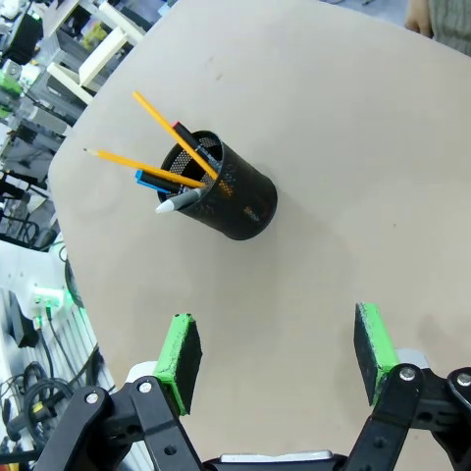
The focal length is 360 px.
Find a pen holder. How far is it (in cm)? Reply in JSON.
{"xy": [236, 205], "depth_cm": 33.1}
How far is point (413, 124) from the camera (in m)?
0.324
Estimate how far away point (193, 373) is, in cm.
13.7
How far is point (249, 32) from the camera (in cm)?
49.0
